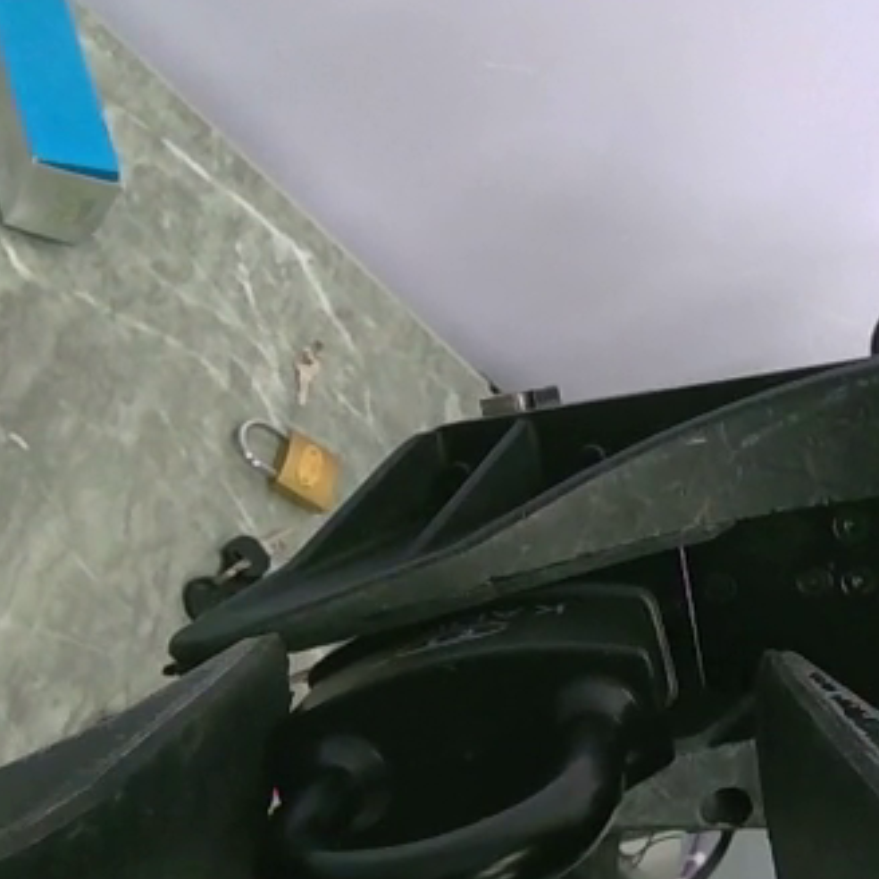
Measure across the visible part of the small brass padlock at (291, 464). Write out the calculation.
Physical span ≈ 5.6 cm
Edges: (236, 437), (334, 486)
Span in the image = √((334 − 236)² + (486 − 437)²) = 110 px
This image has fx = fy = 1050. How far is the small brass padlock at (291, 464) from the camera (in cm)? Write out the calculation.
Depth = focal length × physical span ÷ span in the image = 1050 × 5.6 ÷ 110 = 53.5 cm
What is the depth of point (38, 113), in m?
0.452
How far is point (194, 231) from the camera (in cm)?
56.9
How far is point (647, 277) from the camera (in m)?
0.698
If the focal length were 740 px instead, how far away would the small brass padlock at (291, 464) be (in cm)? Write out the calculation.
Depth = focal length × physical span ÷ span in the image = 740 × 5.6 ÷ 110 = 37.7 cm
